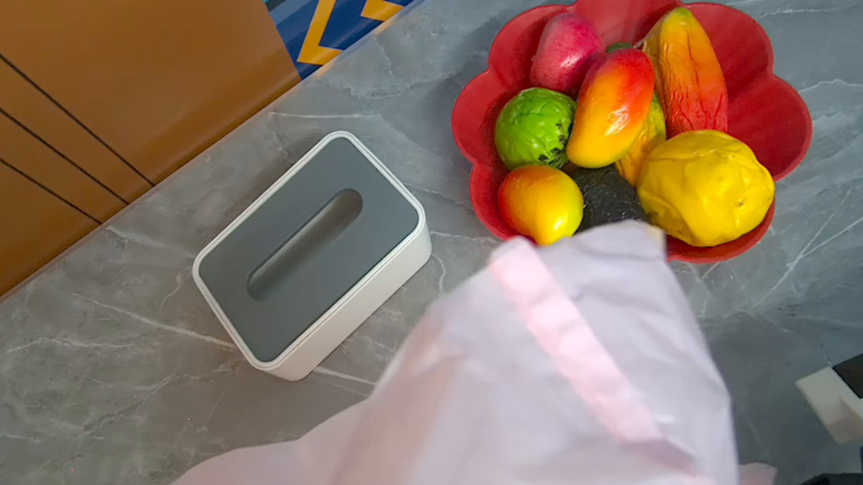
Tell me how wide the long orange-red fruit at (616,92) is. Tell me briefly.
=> It measures about 51 millimeters.
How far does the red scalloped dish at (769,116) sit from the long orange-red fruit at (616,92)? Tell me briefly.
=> About 128 millimeters.
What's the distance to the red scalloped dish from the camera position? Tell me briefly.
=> Depth: 376 millimeters.
